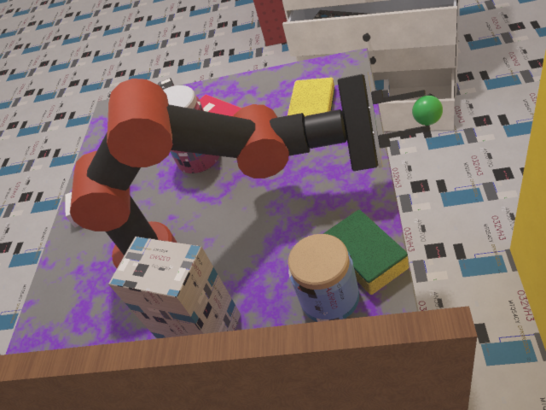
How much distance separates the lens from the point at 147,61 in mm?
2767

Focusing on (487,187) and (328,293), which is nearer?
(328,293)

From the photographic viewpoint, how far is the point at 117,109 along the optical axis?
59.4 centimetres

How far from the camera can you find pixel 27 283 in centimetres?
193.2

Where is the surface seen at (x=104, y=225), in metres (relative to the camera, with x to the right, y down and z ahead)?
(-0.222, 0.028, 0.683)

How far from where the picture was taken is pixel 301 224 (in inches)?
30.75

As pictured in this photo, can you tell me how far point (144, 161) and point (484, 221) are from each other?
1312 millimetres

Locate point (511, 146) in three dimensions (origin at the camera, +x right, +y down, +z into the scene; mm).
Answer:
(830, -204, 1807)

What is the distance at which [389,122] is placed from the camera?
1953mm

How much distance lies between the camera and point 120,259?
2.540 ft

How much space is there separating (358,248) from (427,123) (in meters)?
0.190

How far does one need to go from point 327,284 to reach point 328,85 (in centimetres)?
46.1

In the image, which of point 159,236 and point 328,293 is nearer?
point 328,293

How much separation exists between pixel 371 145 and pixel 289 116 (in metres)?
0.120

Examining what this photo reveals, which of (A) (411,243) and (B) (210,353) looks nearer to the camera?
(B) (210,353)

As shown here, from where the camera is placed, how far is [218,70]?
8.355 ft

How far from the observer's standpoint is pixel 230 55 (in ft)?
8.565
